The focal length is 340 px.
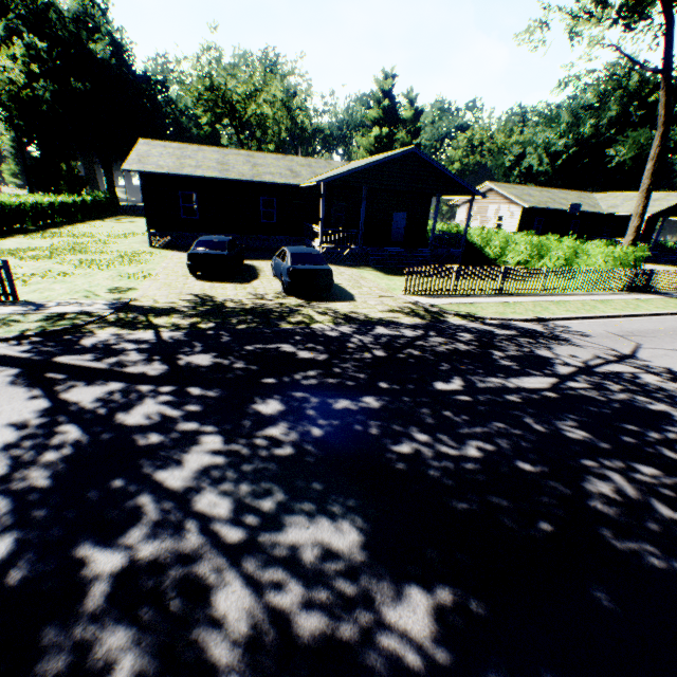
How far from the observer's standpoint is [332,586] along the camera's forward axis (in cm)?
325

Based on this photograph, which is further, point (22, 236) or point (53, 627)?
point (22, 236)

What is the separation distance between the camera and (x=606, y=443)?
5.64 metres

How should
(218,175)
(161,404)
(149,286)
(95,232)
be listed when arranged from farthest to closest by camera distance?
(95,232)
(218,175)
(149,286)
(161,404)

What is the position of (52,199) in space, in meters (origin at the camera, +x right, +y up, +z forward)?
(-25.97, 12.62, 30.72)

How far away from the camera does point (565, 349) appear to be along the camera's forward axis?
962cm

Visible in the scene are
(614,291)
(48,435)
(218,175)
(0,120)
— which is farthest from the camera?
(0,120)

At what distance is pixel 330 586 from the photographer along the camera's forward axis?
3252mm

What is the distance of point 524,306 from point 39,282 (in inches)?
731

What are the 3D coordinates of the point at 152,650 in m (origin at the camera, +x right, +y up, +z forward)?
(-1.49, -2.50, 2.71)

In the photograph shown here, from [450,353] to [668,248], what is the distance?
172ft

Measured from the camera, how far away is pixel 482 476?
15.6 feet

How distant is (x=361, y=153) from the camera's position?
60.1m

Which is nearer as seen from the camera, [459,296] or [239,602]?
[239,602]

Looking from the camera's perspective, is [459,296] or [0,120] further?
[0,120]

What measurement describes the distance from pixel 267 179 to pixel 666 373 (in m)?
21.4

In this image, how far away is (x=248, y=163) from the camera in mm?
23547

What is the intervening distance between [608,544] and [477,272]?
41.4 feet

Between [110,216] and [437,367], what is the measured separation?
51.9m

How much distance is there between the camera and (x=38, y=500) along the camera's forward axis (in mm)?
3904

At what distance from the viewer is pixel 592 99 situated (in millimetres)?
50125

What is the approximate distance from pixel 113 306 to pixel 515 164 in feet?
212

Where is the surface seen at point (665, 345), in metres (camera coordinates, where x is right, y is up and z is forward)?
(10.24, -0.22, 10.59)
